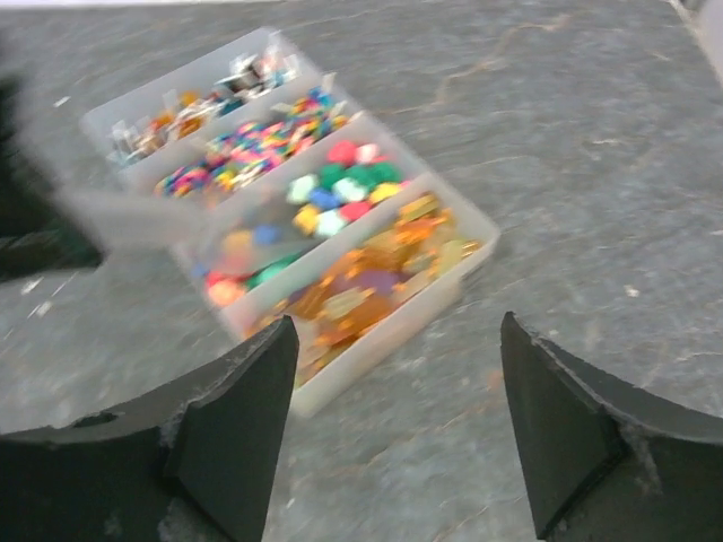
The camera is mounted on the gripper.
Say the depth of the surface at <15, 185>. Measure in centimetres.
Close to 18.4 centimetres.

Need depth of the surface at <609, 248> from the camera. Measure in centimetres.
Estimated at 36.4 centimetres.

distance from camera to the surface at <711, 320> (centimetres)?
Around 32.9 centimetres.

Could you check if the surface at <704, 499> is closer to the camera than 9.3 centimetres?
Yes.

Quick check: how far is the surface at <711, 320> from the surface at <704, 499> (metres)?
Around 0.353 metres, point to point.

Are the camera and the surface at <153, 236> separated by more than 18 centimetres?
Yes.

